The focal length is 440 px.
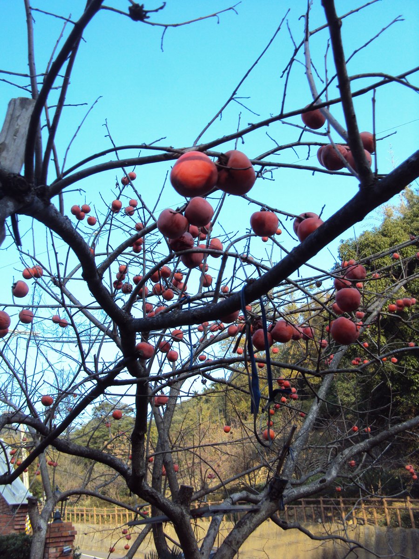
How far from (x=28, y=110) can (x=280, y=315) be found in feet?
4.00

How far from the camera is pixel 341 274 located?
2.19 m

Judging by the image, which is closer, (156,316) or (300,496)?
(156,316)

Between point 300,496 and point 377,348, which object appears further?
point 300,496

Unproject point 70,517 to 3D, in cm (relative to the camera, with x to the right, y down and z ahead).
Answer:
(-359, 616, 1139)

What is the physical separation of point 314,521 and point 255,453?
1642mm

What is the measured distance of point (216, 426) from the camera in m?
8.41

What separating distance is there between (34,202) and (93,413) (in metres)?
3.88

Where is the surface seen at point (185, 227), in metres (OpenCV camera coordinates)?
(-0.09, -0.19, 1.63)

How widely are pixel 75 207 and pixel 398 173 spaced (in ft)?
11.4

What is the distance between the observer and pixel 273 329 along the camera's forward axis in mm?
2012

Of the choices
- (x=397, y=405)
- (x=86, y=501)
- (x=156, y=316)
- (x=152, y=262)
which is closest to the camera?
(x=156, y=316)

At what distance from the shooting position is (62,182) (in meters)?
1.45

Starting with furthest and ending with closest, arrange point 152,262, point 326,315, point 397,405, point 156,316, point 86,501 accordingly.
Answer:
1. point 86,501
2. point 397,405
3. point 326,315
4. point 152,262
5. point 156,316

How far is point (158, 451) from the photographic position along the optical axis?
383 cm

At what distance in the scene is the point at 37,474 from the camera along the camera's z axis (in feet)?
19.4

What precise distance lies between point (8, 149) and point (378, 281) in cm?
795

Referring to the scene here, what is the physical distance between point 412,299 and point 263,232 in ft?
10.1

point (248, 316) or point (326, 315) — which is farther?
point (326, 315)

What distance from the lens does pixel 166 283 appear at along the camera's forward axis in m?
2.95

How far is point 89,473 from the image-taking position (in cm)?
405

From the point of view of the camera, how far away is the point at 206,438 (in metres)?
10.6

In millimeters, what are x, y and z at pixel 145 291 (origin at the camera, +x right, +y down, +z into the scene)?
(-425, 78, 2896)
